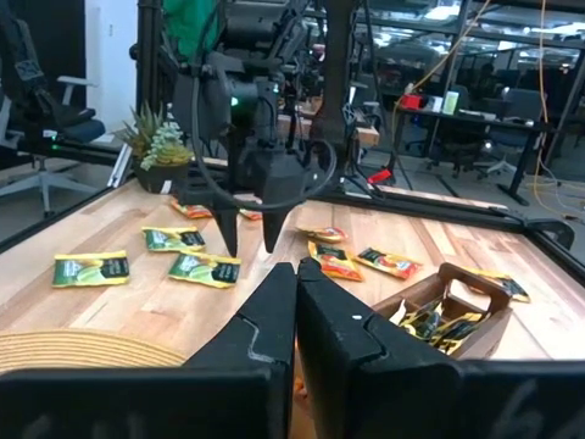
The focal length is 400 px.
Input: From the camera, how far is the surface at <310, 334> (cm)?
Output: Roughly 8.8 cm from the viewpoint.
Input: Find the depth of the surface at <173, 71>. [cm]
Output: The surface at <173, 71> sits about 69.9 cm away.
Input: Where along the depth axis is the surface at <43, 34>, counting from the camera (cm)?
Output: It's roughly 268.2 cm from the lens.
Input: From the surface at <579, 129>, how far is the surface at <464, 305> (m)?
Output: Somewhere around 4.662 m.
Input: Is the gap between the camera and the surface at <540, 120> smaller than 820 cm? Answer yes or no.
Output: Yes.
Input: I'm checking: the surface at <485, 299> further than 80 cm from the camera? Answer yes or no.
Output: No.
